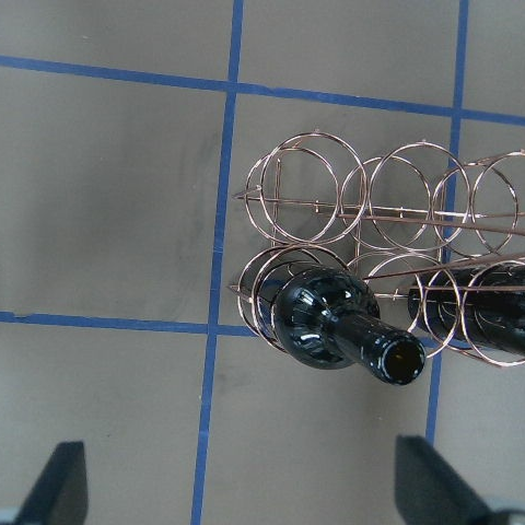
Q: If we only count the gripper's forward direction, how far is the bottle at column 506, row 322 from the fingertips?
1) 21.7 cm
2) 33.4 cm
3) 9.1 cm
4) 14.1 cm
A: 1)
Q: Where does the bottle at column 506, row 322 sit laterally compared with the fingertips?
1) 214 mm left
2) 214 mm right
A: 2)
